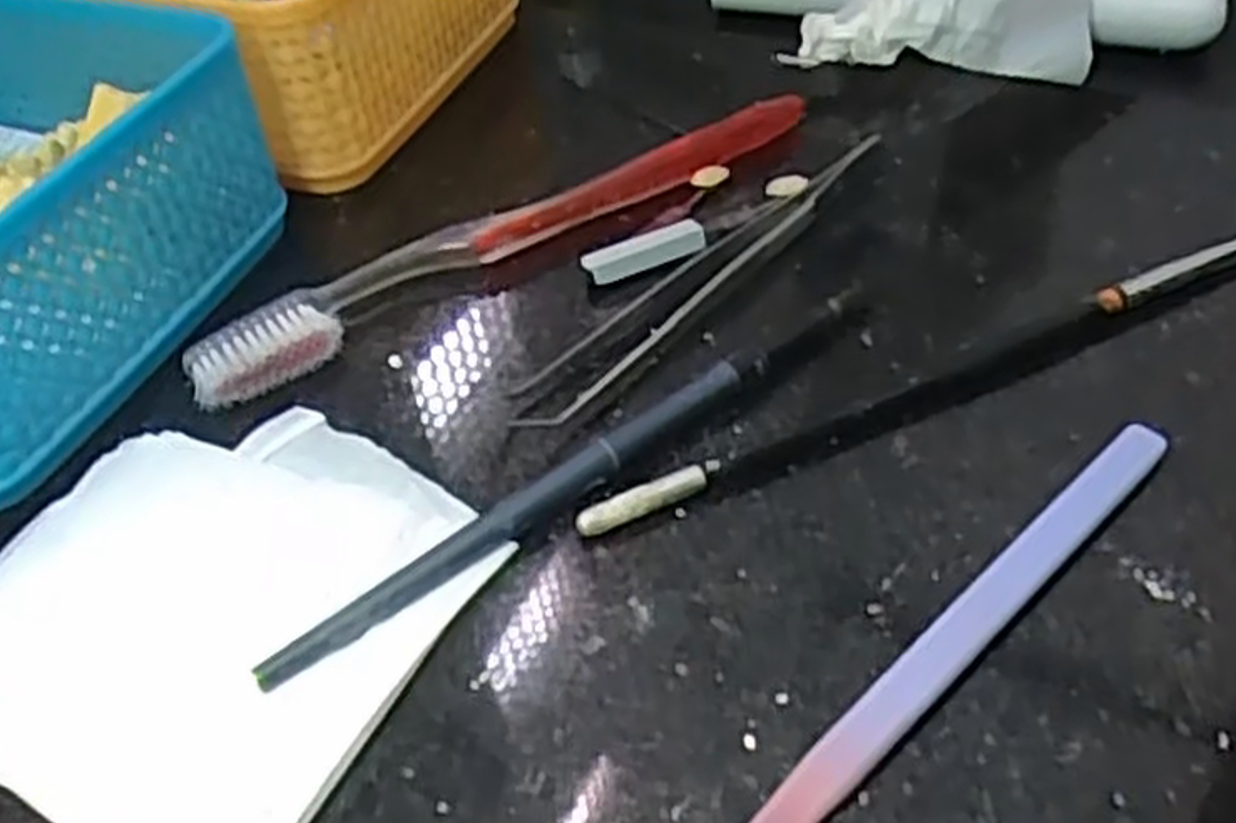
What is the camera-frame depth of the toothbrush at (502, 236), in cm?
32.9
